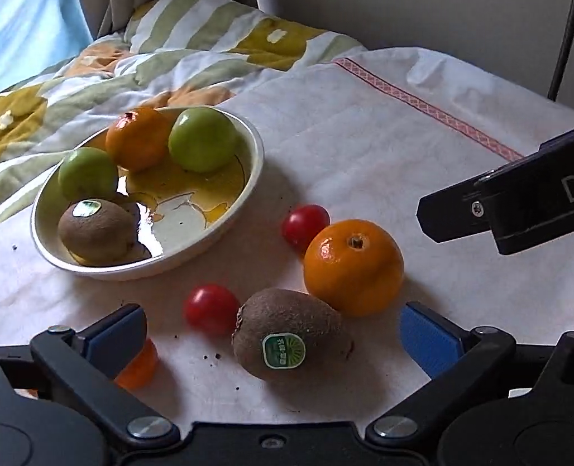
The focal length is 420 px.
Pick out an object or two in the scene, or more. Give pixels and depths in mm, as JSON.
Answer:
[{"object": "green sticker", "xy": [289, 340], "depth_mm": 198}]

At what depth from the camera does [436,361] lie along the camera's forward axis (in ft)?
0.372

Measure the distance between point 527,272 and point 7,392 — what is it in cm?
28.1

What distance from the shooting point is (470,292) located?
0.243 metres

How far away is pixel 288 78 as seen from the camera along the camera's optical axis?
1.494 ft

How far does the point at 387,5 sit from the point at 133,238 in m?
0.969

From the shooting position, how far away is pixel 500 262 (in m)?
0.255

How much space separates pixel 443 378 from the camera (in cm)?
7.8

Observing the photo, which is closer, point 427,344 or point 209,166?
point 427,344

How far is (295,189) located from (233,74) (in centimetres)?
58.1

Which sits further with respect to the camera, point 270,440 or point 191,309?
point 191,309

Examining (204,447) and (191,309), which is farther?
(191,309)

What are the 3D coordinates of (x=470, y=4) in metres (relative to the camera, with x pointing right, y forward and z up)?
(0.410, 0.750, 0.496)

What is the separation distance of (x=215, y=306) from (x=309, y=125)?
218 millimetres

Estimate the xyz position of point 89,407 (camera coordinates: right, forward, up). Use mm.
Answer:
(-36, 66, -33)

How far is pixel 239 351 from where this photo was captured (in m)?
0.208

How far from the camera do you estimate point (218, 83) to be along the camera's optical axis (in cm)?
79.4

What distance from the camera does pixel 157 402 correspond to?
0.219m
